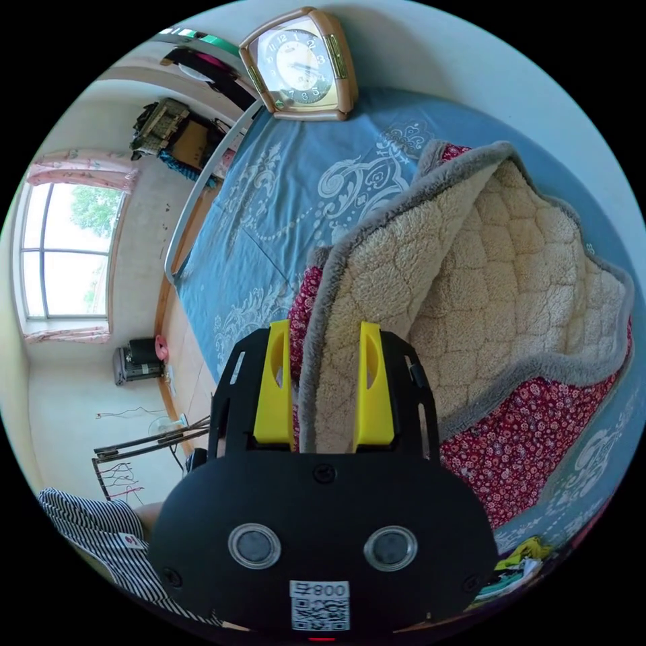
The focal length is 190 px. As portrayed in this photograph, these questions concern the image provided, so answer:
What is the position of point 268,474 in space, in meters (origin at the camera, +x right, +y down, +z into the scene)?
(-0.016, 0.041, 0.043)

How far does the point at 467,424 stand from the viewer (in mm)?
183

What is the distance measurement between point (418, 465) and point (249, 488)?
0.165ft

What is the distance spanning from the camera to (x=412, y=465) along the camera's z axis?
0.045 meters

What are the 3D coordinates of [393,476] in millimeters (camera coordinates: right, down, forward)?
(20, 43, 43)

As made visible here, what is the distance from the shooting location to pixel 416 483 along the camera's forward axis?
0.040m

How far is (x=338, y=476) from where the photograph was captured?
4.4 centimetres

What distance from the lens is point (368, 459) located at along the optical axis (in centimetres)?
4.8

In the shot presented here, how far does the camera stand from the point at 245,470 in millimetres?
43

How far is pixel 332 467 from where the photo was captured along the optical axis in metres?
0.046

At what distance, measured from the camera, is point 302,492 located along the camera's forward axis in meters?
0.040

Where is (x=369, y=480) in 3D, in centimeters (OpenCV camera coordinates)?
(1.3, 4.3, 4.2)

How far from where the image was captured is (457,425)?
187 mm
